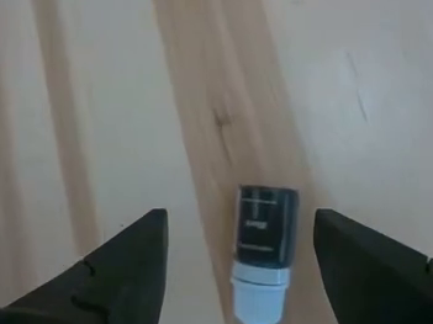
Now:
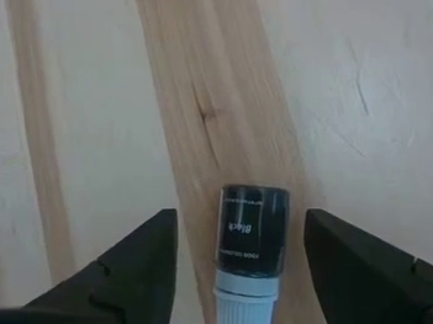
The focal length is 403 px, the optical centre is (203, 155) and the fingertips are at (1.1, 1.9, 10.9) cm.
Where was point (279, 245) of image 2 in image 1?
[290, 240]
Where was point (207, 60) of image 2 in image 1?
[222, 73]
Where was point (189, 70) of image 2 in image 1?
[206, 82]
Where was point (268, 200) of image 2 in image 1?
[280, 200]
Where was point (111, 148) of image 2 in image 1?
[134, 152]
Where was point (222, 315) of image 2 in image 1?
[239, 302]
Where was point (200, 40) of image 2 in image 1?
[216, 54]
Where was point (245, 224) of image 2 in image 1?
[260, 221]
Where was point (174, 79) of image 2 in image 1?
[192, 89]
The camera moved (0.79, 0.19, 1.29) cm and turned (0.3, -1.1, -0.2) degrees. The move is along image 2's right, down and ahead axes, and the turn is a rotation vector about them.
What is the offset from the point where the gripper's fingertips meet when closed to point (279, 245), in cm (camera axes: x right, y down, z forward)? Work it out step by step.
Same point in image 1: (290, 240)
Lens distortion: small
With the camera's turn undone = (290, 240) rotated by (-0.3, 1.1, 0.2) degrees = (298, 243)
Parallax in x = 298 - 279 = 19 px
Pixels from centre = 298 - 203 = 95 px
Depth = (focal length × move right - pixels from centre × move ahead) / parallax = (403 × 0.79 - 95 × 1.29) / 19 = (318.37 - 122.55) / 19 = 195.82 / 19 = 10.3 cm
Right of the camera = (x - centre x) × depth / focal length = (279 - 203) × 10.3 / 403 = 1.9 cm
Down from the camera = (y - centre y) × depth / focal length = (245 - 155) × 10.3 / 403 = 2.3 cm
Offset = (right, down, depth) - fingertips = (1.9, 2.3, 10.3) - (1.1, 1.9, 10.9) = (0.8, 0.4, -0.6) cm
Would closing now pinch that exact spot? yes
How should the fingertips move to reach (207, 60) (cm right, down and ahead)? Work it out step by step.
Same point in image 1: (222, 73)
Lens distortion: small
With the camera's turn undone = (222, 73) rotated by (-0.3, 1.1, 0.2) degrees = (230, 75)
Parallax in x = 230 - 207 = 23 px
Pixels from centre = 230 - 203 = 27 px
Depth = (focal length × move right - pixels from centre × move ahead) / parallax = (403 × 0.79 - 27 × 1.29) / 23 = (318.37 - 34.83) / 23 = 283.54 / 23 = 12.3 cm
Right of the camera = (x - centre x) × depth / focal length = (207 - 203) × 12.3 / 403 = 0.1 cm
Down from the camera = (y - centre y) × depth / focal length = (60 - 155) × 12.3 / 403 = -2.9 cm
Offset = (right, down, depth) - fingertips = (0.1, -2.9, 12.3) - (1.1, 1.9, 10.9) = (-1.0, -4.8, 1.4) cm
Would closing now pinch that exact spot? no
